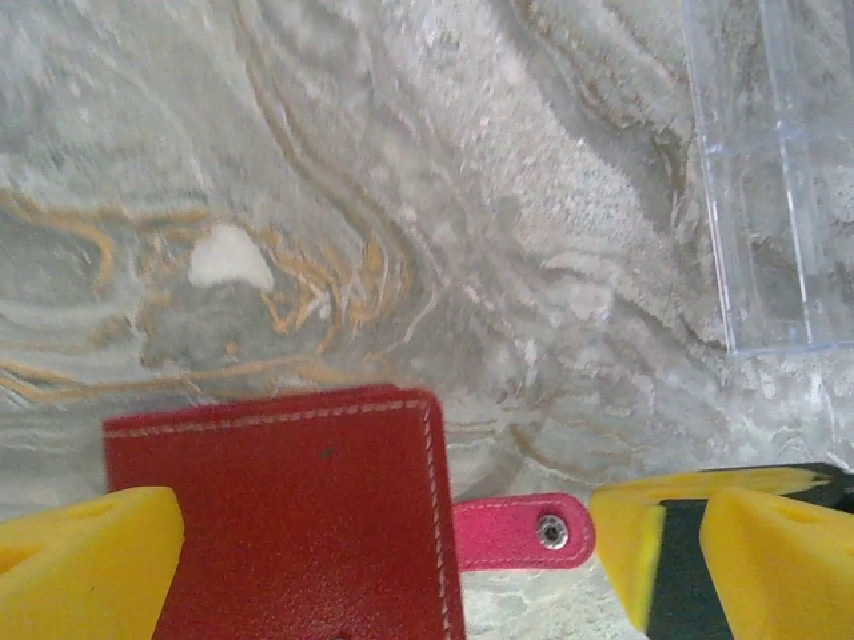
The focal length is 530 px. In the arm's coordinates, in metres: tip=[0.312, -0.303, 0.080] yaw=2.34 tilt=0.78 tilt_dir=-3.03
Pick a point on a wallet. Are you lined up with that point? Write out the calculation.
Wallet: at (327, 534)
Spot straight below the gripper: (371, 491)
Gap right in the picture ≈ -0.008 m
Gap up in the picture ≈ -0.009 m
Picture right, in the arm's axes = (cos(yaw), sin(yaw)) = (cos(2.34), sin(2.34)) = (-0.696, 0.718)
Picture up, in the arm's axes = (-sin(yaw), cos(yaw)) = (-0.718, -0.696)
Move = gap right × picture right + gap up × picture up = -0.008 × (-0.696, 0.718) + (-0.009) × (-0.718, -0.696) = (0.012, 0.001) m
New position = tip + move = (0.312, -0.303) + (0.012, 0.001) = (0.324, -0.302) m
Length of the move = √(0.012² + 0.001²) = 0.012 m
Lined up (within 0.02 m)? 0.012 < 0.02, so yes
